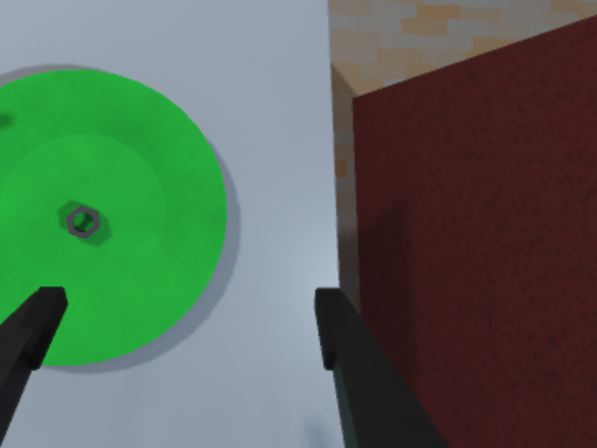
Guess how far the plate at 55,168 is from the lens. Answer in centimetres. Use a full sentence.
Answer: The estimated depth of the plate at 55,168 from the camera is 28.6 centimetres.
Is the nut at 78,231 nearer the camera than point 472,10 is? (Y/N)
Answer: Y
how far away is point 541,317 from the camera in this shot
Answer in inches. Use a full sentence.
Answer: Relative to the camera, point 541,317 sits at a depth of 24.3 inches.
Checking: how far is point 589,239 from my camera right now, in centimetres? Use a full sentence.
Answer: Point 589,239 lies at roughly 54.2 centimetres from the camera.
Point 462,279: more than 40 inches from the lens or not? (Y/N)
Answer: N
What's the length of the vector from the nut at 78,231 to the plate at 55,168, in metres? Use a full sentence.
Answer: The Euclidean distance from the nut at 78,231 to the plate at 55,168 measures 0.045 metres.
